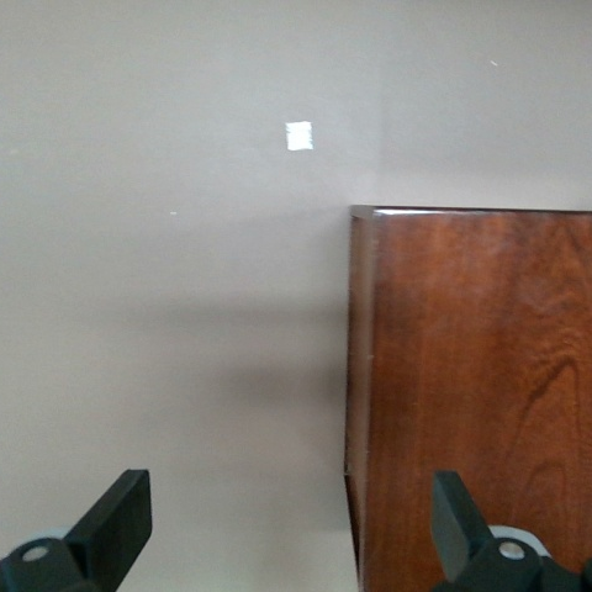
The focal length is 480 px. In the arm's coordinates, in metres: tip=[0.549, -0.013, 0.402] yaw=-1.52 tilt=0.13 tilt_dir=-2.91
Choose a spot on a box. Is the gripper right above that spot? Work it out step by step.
Box: pixel (529, 371)
Going straight down, the gripper lands at: (304, 279)
Error right in the image ≈ 0.175 m
Error up in the image ≈ -0.041 m
Image right, in the arm's axes = (cos(yaw), sin(yaw)) = (cos(-1.52), sin(-1.52)) = (0.051, -0.999)
Image up, in the arm's axes = (-sin(yaw), cos(yaw)) = (0.999, 0.051)
Move = error right * image right + error up * image up = 0.175 * (0.051, -0.999) + (-0.041) * (0.999, 0.051) = (-0.032, -0.177) m
Goal = tip + move = (0.549, -0.013) + (-0.032, -0.177) = (0.517, -0.190) m
Length of the move = sqrt((-0.032)^2 + (-0.177)^2) = 0.180 m
Lined up (within 0.02 m)? 0.180 >= 0.02, so no
